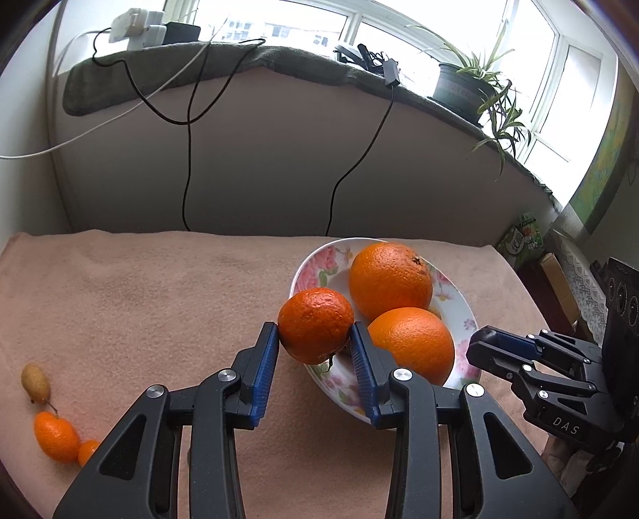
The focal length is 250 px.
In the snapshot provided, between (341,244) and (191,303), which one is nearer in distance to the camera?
(191,303)

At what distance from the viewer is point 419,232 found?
0.53 m

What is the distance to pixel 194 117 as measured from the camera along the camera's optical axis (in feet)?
0.81

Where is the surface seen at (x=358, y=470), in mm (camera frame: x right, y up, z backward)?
(29, -135, -117)

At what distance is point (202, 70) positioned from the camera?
0.21 m

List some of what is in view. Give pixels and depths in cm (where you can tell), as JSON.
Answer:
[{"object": "potted plant", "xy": [463, 88], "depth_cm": 33.9}, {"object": "pink cloth", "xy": [140, 300], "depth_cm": 15.9}, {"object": "mandarin", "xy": [316, 324], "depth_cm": 10.7}, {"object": "flowered plate", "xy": [310, 266], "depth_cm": 19.5}, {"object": "tan longan", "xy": [36, 382]}]

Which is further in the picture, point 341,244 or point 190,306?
point 341,244

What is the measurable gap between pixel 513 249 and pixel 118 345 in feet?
3.18

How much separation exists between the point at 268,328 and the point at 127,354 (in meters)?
0.12

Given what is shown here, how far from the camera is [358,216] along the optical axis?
1.463 feet

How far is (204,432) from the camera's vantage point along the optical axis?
0.164 ft

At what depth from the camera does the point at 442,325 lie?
13.2 cm

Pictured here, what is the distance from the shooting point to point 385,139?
343 millimetres

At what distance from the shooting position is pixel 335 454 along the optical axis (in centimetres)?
12.4

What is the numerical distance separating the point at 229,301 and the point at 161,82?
0.934ft

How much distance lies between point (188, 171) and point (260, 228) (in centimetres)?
15.4

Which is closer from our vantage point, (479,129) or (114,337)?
(114,337)

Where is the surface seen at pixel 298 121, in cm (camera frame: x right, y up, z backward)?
(-2.3, 19.6, -29.2)
